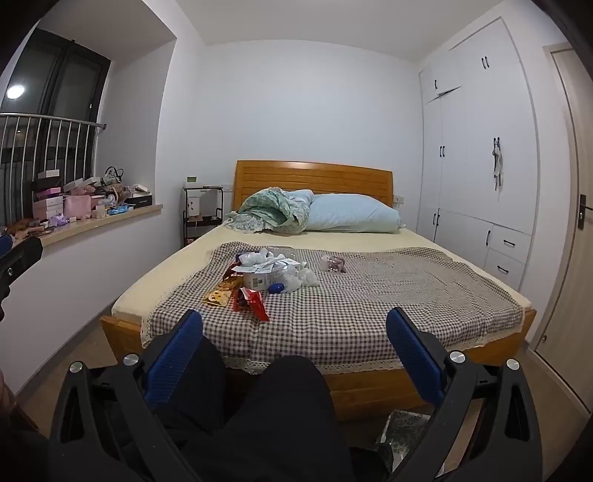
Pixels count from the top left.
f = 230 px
**Quick check: how far is the spot at column 422, row 190 from the spot at column 287, row 131 in feet?**
About 5.7 feet

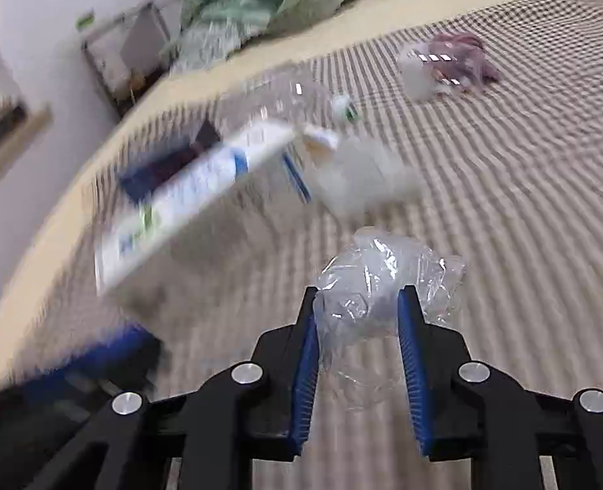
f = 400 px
**Quick check: how far is the spot at column 159, row 293 from the spot at column 55, row 201 in feet?**
About 4.7 feet

